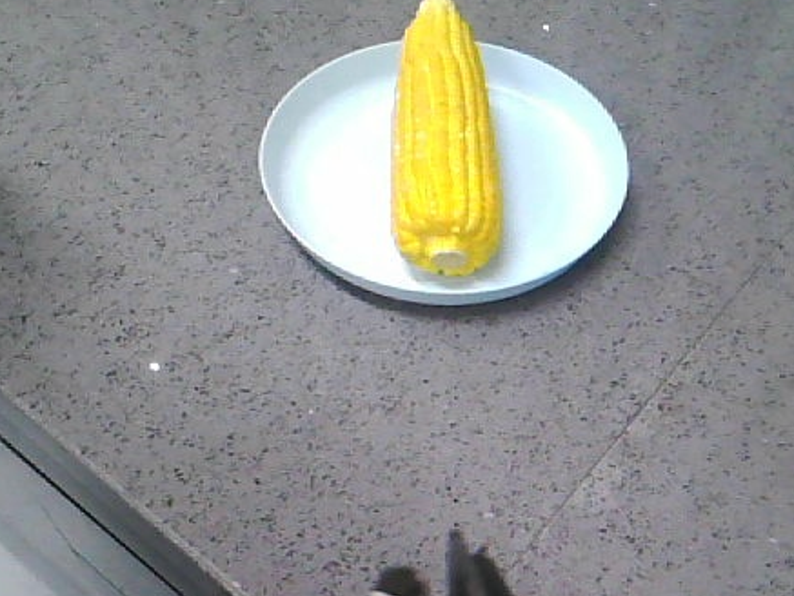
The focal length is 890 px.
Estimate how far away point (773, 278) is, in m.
0.437
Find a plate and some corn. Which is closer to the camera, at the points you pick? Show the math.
Plate: pixel (324, 160), depth ~ 46.7 cm
Corn: pixel (444, 166), depth ~ 40.2 cm
Compare the depths: 40.2 < 46.7
Closer to the camera: corn
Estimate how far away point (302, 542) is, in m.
0.351
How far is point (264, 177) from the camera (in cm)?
43.3
